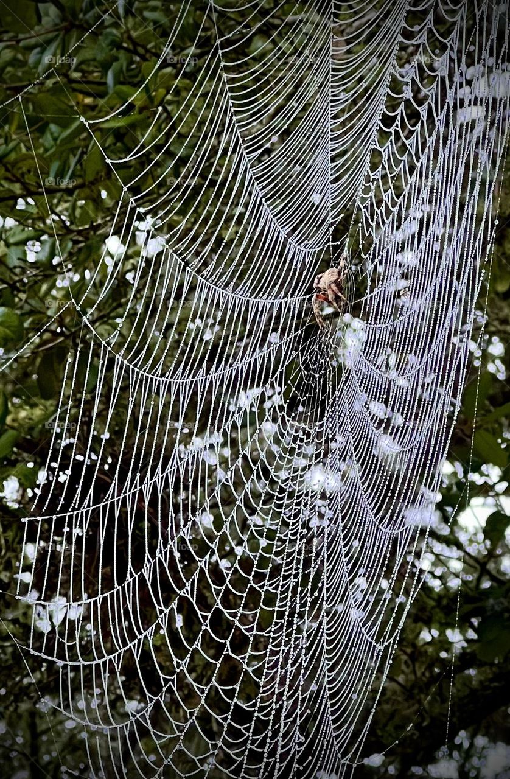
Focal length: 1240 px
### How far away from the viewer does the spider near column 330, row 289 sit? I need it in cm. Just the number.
48.4

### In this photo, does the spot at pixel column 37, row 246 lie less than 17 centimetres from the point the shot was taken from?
no

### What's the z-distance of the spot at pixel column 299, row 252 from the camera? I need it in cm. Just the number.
48.7

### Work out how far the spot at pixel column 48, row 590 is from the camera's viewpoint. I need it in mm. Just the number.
423

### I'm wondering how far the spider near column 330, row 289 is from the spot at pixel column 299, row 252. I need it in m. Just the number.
0.019

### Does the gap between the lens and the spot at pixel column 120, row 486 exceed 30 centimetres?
yes

